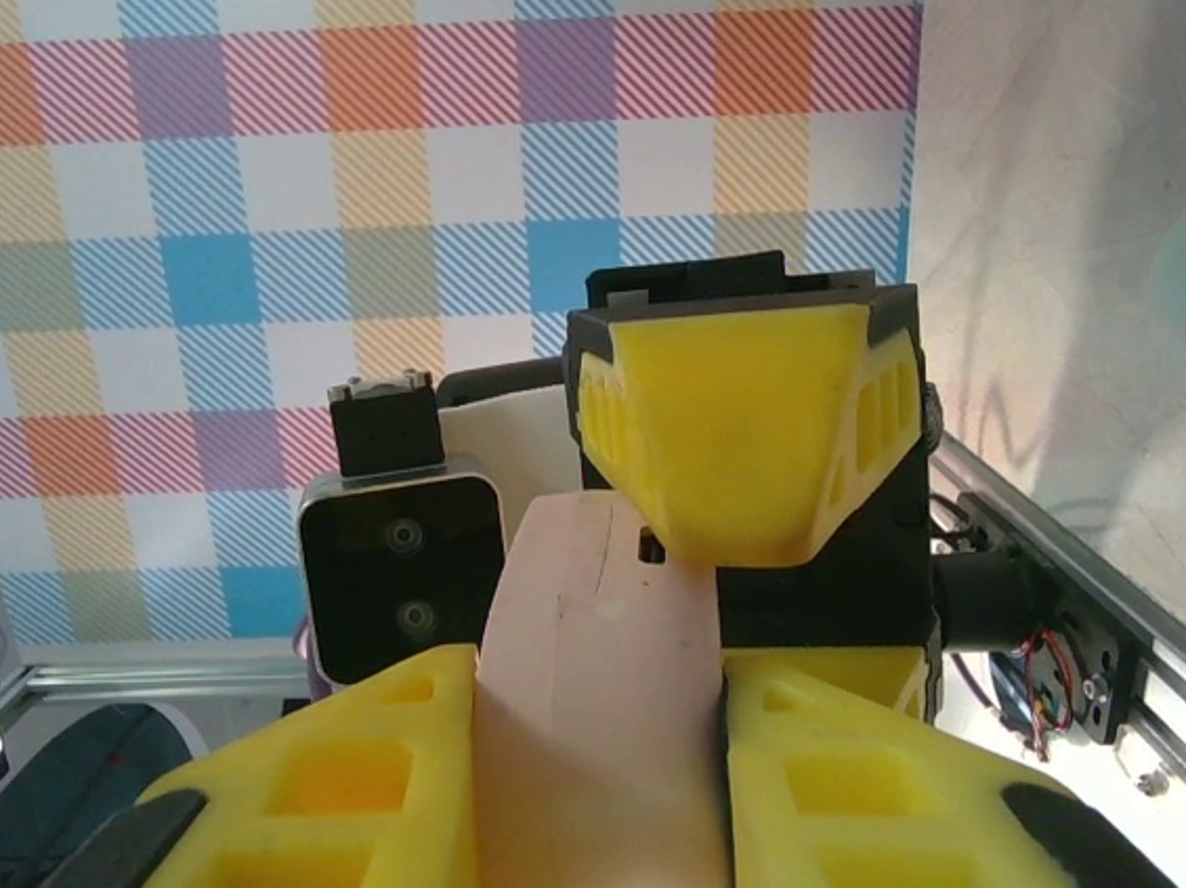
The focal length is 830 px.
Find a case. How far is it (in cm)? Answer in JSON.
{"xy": [599, 639], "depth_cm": 8.6}
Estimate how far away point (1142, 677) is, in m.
0.42
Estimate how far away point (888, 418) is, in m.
0.11
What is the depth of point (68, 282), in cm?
79.0
